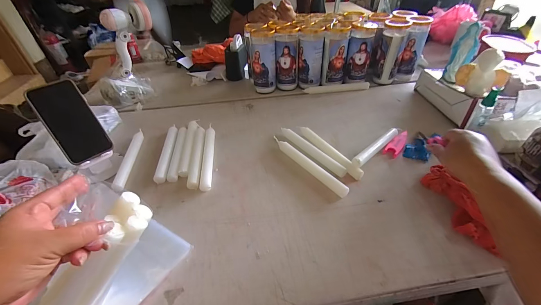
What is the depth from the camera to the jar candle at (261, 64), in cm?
76.8
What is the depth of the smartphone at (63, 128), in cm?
47.9
